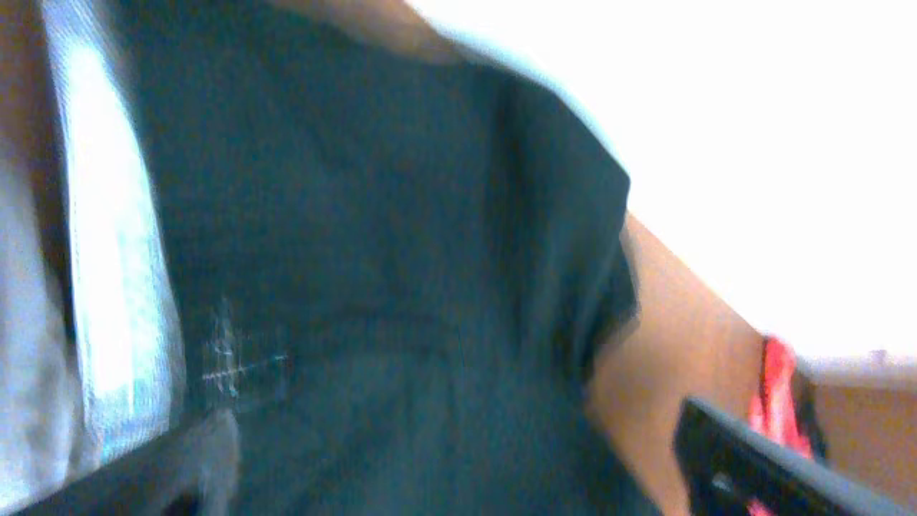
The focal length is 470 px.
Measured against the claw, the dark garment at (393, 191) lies left.
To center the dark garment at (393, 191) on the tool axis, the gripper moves 0.05 m to the left and 0.03 m down.
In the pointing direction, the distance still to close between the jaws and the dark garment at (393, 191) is 0.24 m.
